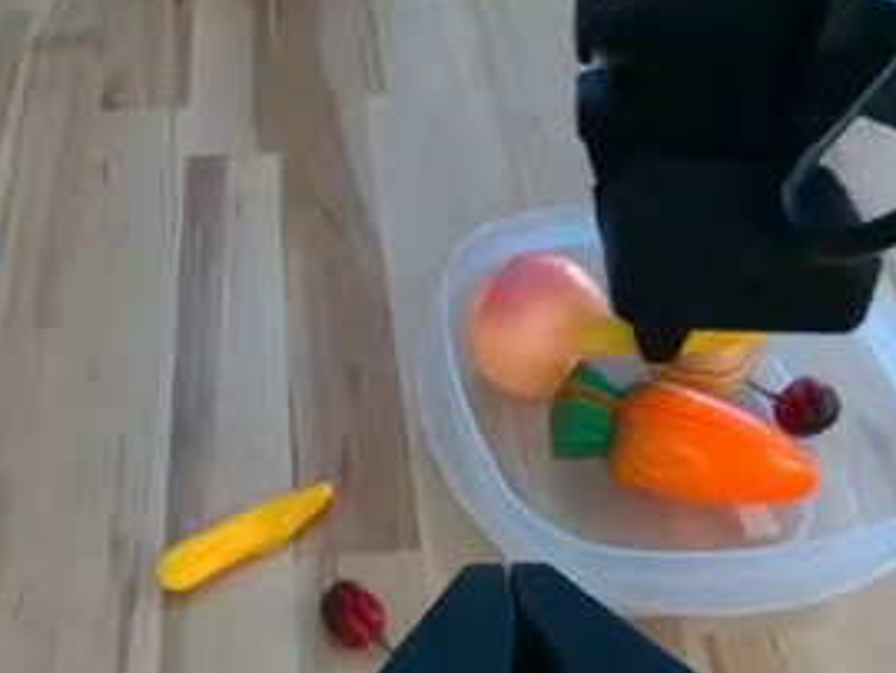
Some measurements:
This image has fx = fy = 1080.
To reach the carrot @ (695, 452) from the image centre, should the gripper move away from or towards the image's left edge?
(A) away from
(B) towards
A
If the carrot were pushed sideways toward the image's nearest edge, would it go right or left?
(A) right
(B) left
A
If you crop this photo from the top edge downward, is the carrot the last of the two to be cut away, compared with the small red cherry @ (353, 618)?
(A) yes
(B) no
B
